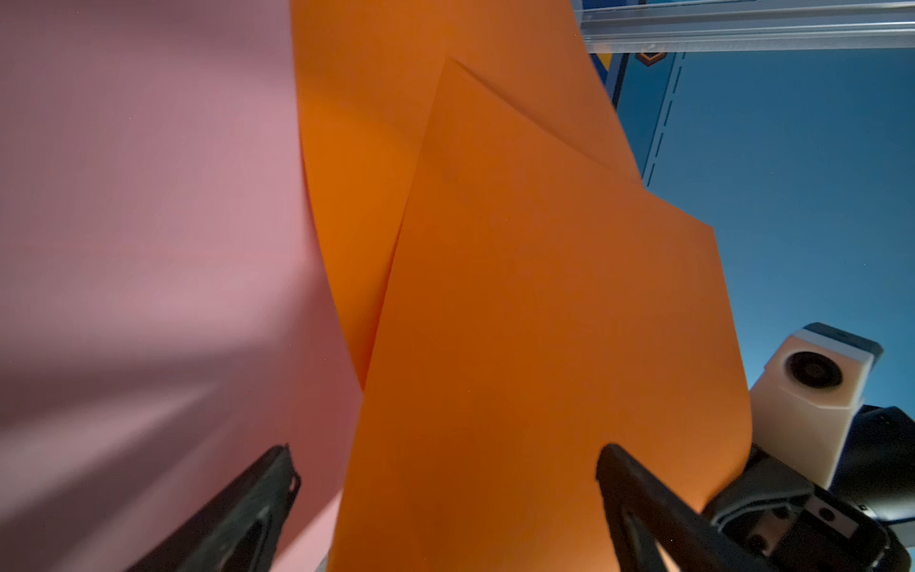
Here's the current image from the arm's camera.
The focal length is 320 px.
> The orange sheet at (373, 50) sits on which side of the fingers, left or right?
Left.
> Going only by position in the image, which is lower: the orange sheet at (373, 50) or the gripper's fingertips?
The gripper's fingertips.
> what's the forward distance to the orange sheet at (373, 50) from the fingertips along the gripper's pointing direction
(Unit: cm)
About 7 cm.
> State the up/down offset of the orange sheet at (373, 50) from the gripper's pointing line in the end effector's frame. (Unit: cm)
10 cm up.
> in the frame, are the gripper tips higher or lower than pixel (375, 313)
Lower.
